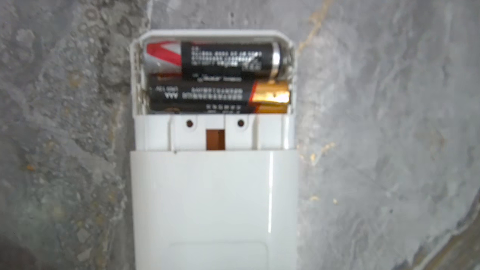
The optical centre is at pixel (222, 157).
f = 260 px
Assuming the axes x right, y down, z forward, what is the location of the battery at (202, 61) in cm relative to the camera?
(-0.4, -3.1, 8.0)
